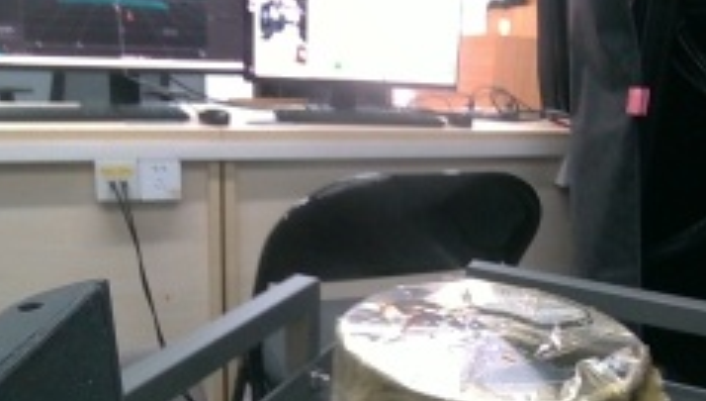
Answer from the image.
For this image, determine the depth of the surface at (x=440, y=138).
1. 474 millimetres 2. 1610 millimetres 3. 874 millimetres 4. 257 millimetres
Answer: 2
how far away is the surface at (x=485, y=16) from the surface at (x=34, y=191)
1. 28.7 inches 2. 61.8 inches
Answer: 2
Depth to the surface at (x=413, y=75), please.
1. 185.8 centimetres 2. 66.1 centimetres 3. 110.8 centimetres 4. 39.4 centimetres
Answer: 1
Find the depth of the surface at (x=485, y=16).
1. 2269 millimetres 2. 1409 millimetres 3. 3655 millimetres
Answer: 1
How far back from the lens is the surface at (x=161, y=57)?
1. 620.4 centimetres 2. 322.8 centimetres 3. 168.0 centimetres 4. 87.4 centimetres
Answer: 3
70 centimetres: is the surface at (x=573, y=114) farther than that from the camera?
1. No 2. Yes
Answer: 2
